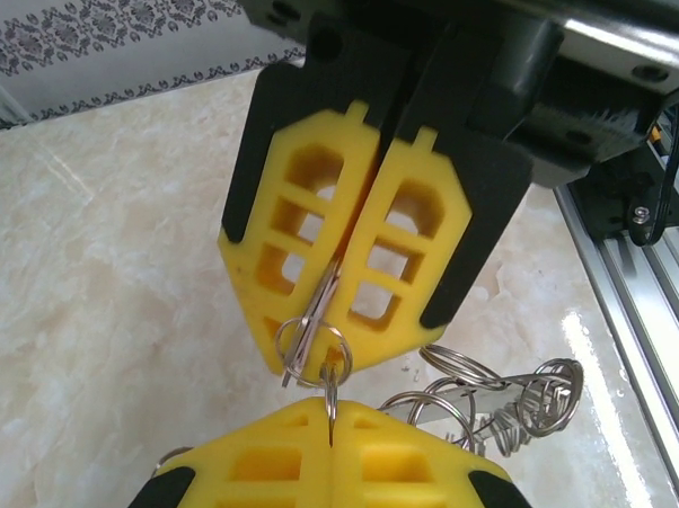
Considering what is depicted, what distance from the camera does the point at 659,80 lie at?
8.6 cm

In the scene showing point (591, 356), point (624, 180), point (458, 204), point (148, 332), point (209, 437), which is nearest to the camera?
point (458, 204)

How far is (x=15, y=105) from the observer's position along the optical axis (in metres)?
0.695

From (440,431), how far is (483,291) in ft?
0.372

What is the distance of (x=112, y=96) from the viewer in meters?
0.697

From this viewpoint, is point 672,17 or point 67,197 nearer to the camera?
point 672,17

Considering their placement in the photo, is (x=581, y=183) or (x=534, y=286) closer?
(x=534, y=286)

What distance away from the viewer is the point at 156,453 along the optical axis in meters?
0.331

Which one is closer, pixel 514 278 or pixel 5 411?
pixel 514 278

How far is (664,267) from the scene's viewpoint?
328mm

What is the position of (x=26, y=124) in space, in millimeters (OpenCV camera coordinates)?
(-481, -200, 667)

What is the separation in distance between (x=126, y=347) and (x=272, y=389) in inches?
5.84

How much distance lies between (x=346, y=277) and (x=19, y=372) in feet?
1.446

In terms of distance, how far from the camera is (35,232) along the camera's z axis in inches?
19.83

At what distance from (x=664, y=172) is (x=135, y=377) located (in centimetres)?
46.4

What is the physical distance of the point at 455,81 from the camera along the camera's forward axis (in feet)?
0.259

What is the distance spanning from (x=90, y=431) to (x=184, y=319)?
0.116 meters

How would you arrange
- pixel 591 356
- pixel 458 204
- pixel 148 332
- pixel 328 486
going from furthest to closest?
pixel 148 332 > pixel 591 356 > pixel 458 204 > pixel 328 486

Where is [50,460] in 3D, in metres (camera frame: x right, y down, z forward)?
(-0.234, 0.167, 0.346)

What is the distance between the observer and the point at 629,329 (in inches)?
12.21

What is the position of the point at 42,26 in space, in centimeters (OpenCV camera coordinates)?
(-41.1, -31.5, 60.2)

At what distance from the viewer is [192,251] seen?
0.435 m

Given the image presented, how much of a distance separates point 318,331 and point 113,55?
0.706 meters
